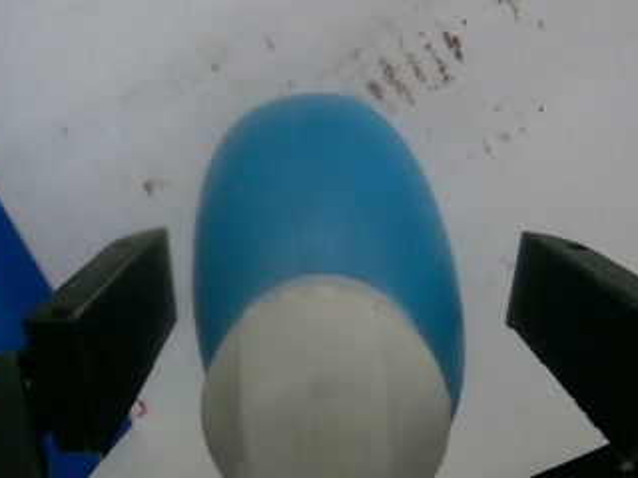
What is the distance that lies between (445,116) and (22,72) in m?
0.234

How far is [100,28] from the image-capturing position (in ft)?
0.752

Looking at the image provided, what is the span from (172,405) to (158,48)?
0.207m

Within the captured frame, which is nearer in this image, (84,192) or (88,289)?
(88,289)

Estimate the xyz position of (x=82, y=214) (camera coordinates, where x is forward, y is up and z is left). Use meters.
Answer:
(0.244, 0.014, 0.137)

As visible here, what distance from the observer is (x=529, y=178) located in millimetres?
234

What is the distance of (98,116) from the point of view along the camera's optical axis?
9.29 inches

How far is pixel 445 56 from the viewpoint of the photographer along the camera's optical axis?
0.742 feet

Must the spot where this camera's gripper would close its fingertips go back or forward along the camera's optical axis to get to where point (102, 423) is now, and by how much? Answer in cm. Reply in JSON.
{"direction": "back", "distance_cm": 4.1}

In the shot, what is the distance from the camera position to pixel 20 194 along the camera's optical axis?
0.798 ft

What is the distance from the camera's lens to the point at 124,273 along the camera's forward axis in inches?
3.18

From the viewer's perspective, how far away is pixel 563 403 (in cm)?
25.1

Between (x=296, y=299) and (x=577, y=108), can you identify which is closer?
(x=296, y=299)

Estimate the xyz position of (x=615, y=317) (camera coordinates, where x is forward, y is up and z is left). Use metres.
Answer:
(0.075, -0.013, -0.050)

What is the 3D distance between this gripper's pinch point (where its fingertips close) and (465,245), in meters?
0.147

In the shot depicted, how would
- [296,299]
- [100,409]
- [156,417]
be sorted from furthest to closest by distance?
[156,417] → [100,409] → [296,299]

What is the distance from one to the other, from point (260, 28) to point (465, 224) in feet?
0.497

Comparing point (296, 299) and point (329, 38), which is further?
point (329, 38)

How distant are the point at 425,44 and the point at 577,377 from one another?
190 mm

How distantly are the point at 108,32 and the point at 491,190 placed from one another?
22.4 cm

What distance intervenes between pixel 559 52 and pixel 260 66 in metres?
0.153

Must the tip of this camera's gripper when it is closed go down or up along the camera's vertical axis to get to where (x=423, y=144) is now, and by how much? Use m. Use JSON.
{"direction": "up", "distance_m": 0.058}

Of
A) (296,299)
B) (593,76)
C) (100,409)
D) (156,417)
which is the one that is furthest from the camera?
(156,417)

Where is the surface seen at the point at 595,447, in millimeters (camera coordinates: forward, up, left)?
(254, -120, -159)

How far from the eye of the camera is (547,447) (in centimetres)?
25.5

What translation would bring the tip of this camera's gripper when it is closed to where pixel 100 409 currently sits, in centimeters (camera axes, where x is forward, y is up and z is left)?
(-4.2, -2.2, 4.2)

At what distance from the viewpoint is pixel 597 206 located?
0.234 m
